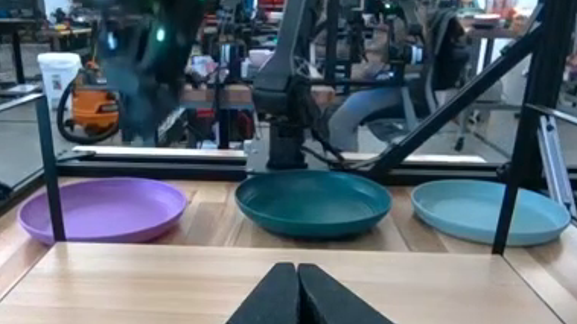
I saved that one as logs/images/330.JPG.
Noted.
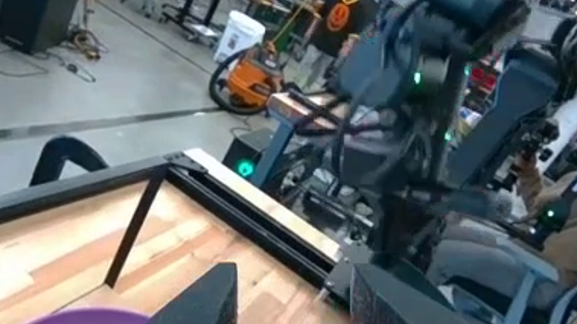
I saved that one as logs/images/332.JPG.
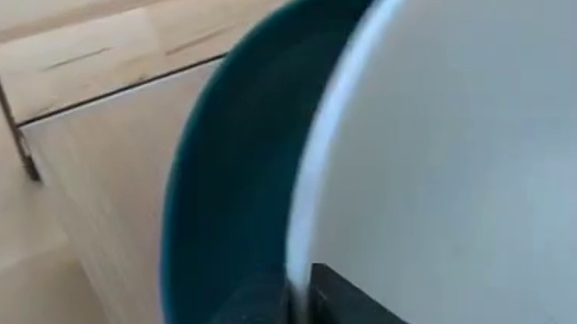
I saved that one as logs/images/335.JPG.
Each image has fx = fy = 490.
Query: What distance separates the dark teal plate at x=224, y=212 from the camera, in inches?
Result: ~5.4 inches
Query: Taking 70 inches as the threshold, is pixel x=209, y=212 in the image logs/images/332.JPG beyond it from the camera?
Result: No
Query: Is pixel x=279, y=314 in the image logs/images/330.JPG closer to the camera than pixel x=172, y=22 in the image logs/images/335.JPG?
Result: Yes
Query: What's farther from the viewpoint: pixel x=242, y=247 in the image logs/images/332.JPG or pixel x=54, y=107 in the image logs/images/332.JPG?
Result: Pixel x=54, y=107 in the image logs/images/332.JPG
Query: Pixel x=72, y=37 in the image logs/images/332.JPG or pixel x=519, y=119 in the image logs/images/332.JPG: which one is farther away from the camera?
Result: Pixel x=72, y=37 in the image logs/images/332.JPG
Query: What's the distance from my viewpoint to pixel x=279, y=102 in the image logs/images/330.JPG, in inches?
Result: ~28.0 inches
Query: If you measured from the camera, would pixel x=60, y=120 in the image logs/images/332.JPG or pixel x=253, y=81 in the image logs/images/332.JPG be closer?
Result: Pixel x=60, y=120 in the image logs/images/332.JPG
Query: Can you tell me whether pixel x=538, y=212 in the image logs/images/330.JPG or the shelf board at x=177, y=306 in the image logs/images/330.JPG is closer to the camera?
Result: The shelf board at x=177, y=306 in the image logs/images/330.JPG
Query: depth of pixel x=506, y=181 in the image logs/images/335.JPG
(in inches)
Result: ~5.3 inches
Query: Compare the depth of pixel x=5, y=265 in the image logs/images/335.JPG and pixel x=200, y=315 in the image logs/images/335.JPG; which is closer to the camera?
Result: Pixel x=200, y=315 in the image logs/images/335.JPG
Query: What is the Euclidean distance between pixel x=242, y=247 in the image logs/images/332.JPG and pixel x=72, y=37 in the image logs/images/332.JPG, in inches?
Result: ~142.9 inches
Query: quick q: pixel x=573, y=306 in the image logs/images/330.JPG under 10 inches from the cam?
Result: No
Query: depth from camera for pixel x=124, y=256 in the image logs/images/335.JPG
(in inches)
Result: ~5.9 inches
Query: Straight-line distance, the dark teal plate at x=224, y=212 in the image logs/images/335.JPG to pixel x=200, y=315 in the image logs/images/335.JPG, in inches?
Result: ~1.1 inches
